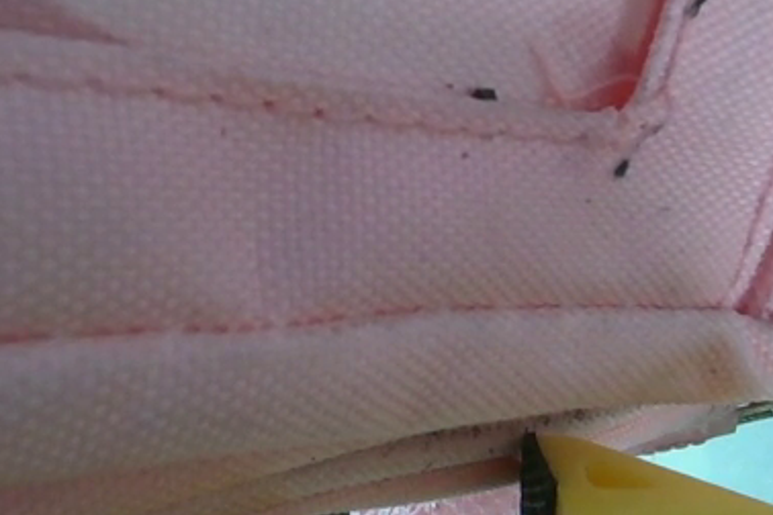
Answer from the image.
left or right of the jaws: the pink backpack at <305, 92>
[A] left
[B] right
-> A
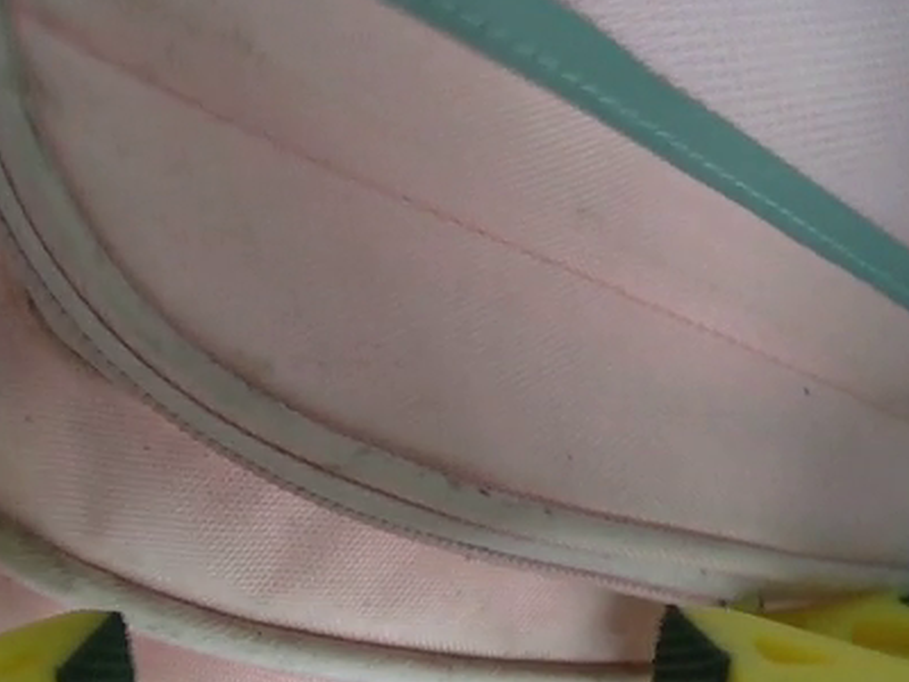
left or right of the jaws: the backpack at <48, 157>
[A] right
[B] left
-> B
